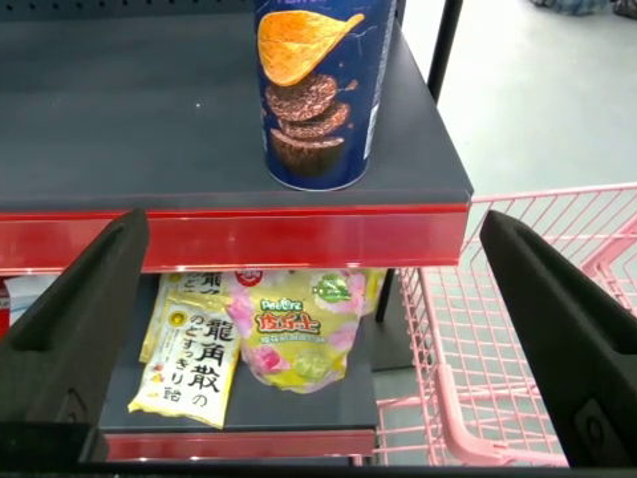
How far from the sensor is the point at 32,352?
0.232ft

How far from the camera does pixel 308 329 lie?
53.9 cm

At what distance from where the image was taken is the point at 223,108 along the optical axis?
33.3 centimetres

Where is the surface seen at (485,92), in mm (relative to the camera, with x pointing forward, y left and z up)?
(2192, -782, 700)

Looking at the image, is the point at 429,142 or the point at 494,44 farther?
the point at 494,44

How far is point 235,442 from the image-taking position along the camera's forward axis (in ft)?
1.91

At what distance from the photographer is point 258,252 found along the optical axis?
0.27 metres

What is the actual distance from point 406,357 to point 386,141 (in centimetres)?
96.5

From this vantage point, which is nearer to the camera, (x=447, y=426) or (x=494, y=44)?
(x=447, y=426)

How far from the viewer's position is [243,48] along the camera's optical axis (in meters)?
0.41

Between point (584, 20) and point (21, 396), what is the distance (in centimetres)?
328.7

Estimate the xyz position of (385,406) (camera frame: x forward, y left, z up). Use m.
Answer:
(1.070, -0.154, -0.397)

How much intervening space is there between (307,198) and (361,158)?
0.129ft

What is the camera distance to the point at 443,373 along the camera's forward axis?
1.398 feet

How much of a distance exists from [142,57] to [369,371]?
19.23 inches

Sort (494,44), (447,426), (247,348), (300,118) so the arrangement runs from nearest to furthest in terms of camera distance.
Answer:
(300,118)
(447,426)
(247,348)
(494,44)

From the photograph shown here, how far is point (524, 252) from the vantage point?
11.0cm

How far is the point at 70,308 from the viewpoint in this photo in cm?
8.2

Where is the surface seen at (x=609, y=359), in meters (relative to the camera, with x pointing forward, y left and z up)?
(0.081, -0.049, -0.020)

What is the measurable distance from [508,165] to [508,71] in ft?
2.39

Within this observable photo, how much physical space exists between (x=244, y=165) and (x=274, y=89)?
2.68 inches

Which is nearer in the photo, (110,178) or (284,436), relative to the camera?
(110,178)

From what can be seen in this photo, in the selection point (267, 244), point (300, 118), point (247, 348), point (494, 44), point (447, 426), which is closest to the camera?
point (300, 118)
